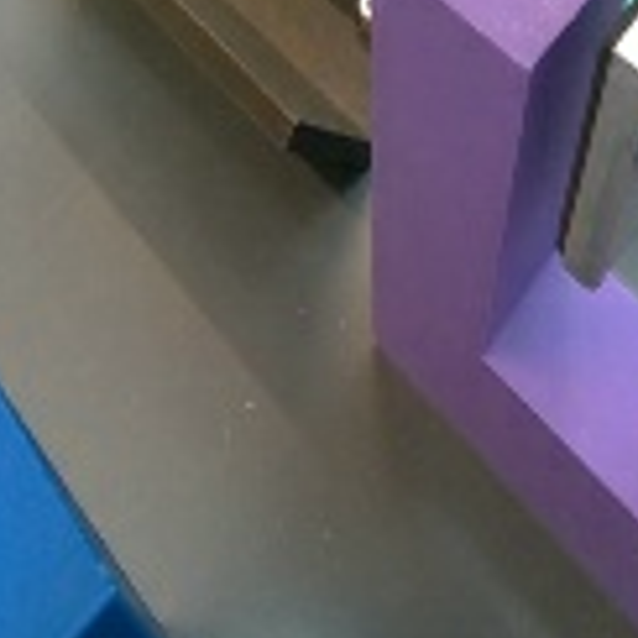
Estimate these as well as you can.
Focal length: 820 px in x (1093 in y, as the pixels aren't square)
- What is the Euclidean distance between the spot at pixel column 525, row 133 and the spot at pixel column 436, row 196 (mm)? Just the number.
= 28
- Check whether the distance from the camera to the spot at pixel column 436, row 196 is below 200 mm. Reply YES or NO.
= YES
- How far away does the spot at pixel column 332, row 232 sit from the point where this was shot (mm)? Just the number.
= 219
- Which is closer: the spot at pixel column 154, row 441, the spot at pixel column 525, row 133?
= spot at pixel column 525, row 133
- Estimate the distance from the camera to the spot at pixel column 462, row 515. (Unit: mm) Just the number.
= 189
